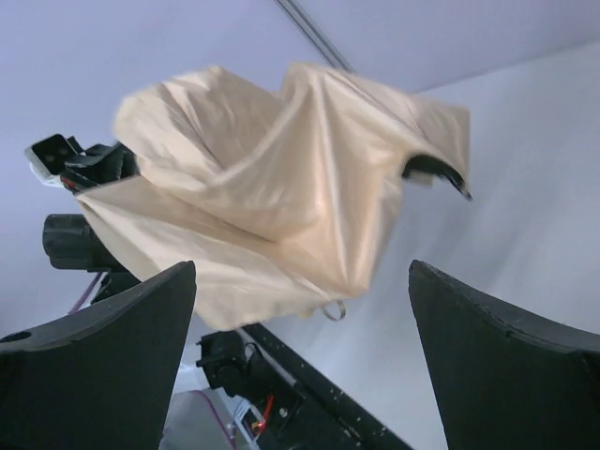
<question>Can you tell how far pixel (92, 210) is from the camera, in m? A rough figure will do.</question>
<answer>Estimated at 0.28 metres.</answer>
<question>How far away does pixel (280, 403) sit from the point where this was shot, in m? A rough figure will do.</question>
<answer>0.61 metres from the camera.</answer>
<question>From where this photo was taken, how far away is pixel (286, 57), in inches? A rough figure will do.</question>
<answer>Roughly 38 inches from the viewpoint.</answer>
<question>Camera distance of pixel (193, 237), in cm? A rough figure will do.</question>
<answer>Around 27 centimetres.</answer>
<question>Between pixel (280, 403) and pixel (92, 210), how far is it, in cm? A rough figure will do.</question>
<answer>Approximately 47 centimetres.</answer>
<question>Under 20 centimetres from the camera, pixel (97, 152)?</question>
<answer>no</answer>
